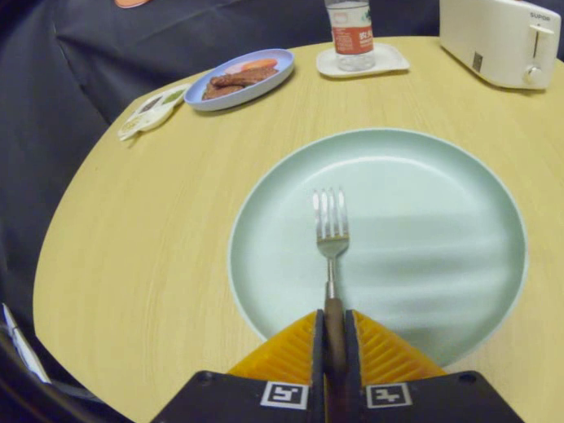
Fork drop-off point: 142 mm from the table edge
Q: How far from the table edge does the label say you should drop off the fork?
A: 142 mm
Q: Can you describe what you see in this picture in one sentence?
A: My gripper with orange fingers holds a fork over a large pale green plate on a light-coloured table, with a plate of food, a bottle on a white dish and a white toaster further back.
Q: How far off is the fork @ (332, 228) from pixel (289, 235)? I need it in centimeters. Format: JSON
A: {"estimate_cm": 3.3}
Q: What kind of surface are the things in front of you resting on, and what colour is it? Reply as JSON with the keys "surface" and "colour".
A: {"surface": "table", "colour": "light yellow-tan"}
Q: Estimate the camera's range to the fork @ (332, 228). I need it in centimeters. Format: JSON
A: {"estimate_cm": 19.4}
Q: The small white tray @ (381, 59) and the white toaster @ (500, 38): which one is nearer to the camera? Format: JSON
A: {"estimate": "white toaster"}
